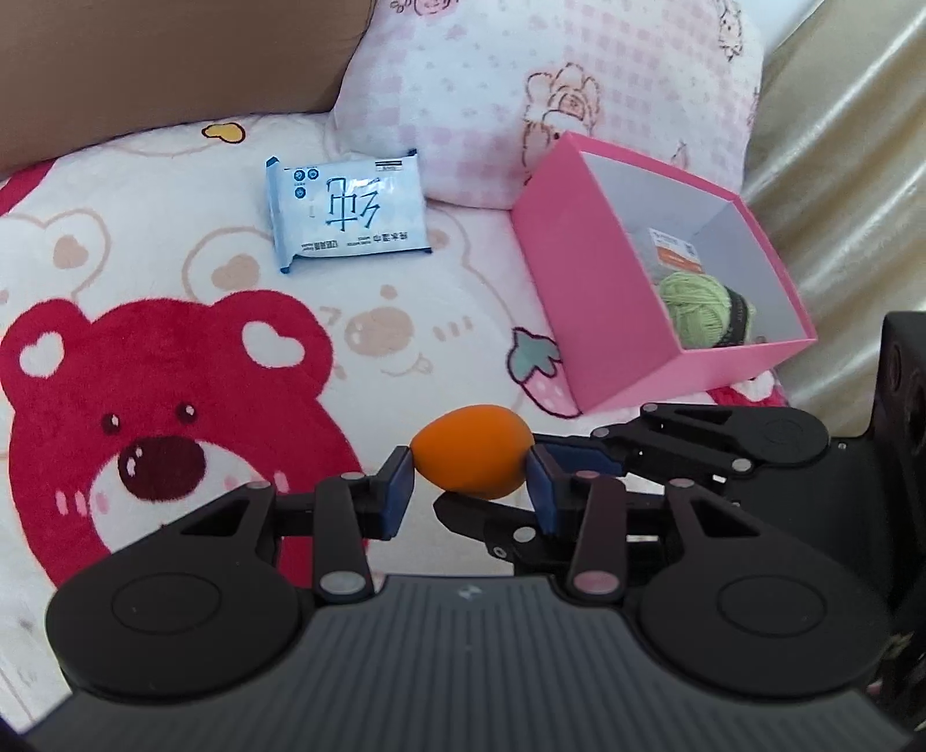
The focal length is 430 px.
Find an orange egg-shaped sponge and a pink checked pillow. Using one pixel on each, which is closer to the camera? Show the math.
Orange egg-shaped sponge: pixel (474, 450), depth ≈ 15.1 cm
Pink checked pillow: pixel (477, 84), depth ≈ 30.4 cm
Compare the depths: 15.1 < 30.4
Answer: orange egg-shaped sponge
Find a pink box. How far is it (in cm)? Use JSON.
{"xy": [593, 194], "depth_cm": 28.4}
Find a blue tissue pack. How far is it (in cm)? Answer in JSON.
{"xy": [358, 207], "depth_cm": 28.9}
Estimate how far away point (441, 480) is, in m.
0.153
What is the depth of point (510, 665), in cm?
4.3
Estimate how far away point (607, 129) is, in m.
0.384
